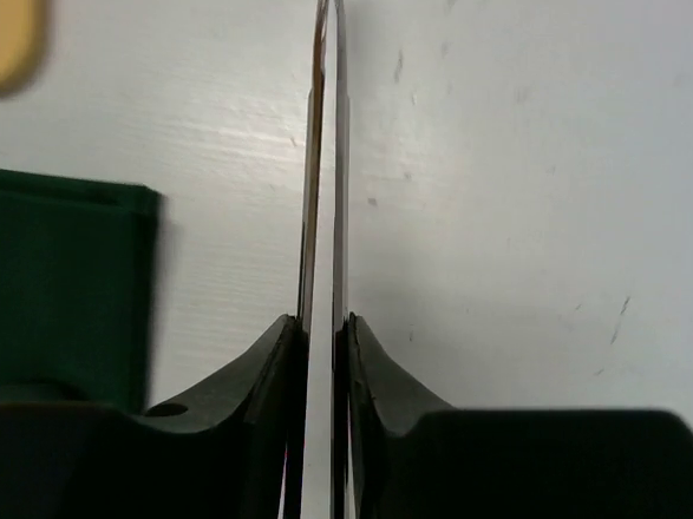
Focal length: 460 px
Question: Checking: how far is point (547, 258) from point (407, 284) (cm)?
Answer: As the crow flies, point (547, 258) to point (407, 284) is 7.2 centimeters.

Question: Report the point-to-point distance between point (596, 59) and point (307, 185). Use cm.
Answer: Measured in 3D, the distance from point (596, 59) to point (307, 185) is 15.5 centimeters.

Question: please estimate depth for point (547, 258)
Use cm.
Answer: Looking through the camera, point (547, 258) is about 23.7 centimeters away.

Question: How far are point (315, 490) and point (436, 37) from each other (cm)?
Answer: The straight-line distance between point (315, 490) and point (436, 37) is 24.6 centimeters.

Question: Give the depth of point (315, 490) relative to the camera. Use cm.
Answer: The distance from the camera to point (315, 490) is 25.0 centimeters.

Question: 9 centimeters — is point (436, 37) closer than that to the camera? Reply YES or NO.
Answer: NO.

